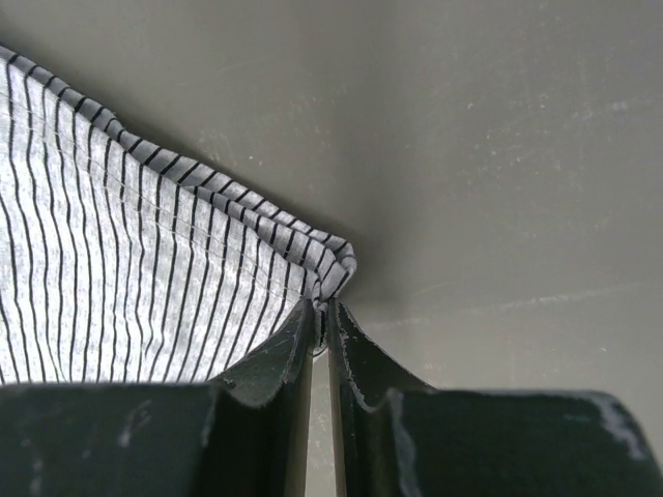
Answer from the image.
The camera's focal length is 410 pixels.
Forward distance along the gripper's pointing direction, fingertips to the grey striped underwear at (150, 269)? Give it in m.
0.016
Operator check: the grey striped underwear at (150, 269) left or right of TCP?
left
